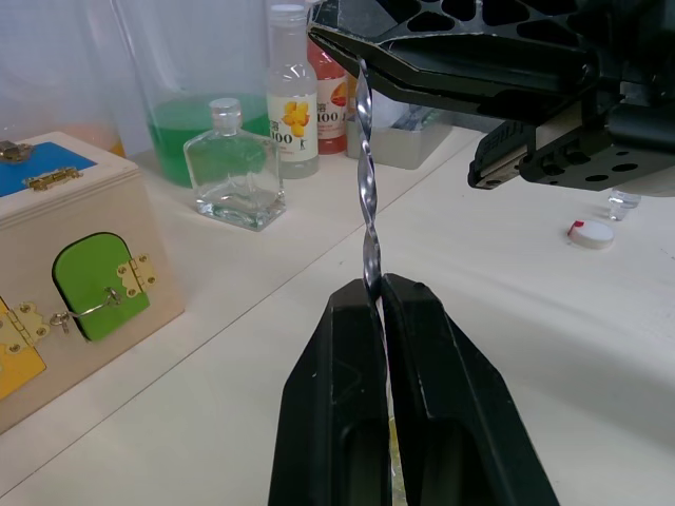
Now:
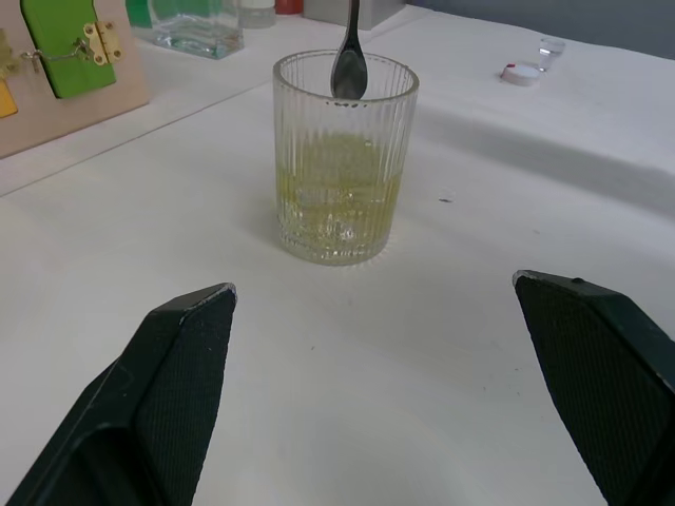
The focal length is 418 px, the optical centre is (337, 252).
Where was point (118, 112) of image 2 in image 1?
[153, 330]
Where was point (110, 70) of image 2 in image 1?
[143, 298]
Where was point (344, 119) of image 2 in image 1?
out of view
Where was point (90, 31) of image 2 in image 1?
[123, 270]
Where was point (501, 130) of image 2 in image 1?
[581, 333]
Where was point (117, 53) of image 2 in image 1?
[151, 279]
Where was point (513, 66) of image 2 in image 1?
[581, 225]
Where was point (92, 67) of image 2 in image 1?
[124, 303]
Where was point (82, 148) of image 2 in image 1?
[112, 387]
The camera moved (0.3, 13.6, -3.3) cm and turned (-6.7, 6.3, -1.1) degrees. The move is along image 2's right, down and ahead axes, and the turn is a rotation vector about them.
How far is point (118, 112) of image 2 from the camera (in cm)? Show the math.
Same point in image 1: (153, 330)
Lens distortion: small
Corrected for the turn = (153, 330) rotated by (6.7, -6.3, 1.1) degrees = (97, 279)
Disparity in y = 279 − 112 = 167 px
Pixels from centre = 279 − 252 = 27 px
Depth = (focal length × move down − pixels from centre × move ahead) ÷ disparity = (418 × 13.6 − 27 × (-3.3)) ÷ 167 = (5684.8 − (-89.1)) ÷ 167 = 5773.9 ÷ 167 = 34.6 cm
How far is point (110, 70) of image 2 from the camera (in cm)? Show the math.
Same point in image 1: (143, 298)
Lens distortion: small
Corrected for the turn = (143, 298) rotated by (6.7, -6.3, 1.1) degrees = (85, 246)
Disparity in y = 246 − 70 = 176 px
Pixels from centre = 246 − 252 = -6 px
Depth = (focal length × move down − pixels from centre × move ahead) ÷ disparity = (418 × 13.6 − (-6) × (-3.3)) ÷ 176 = (5684.8 − 19.8) ÷ 176 = 5665 ÷ 176 = 32.2 cm
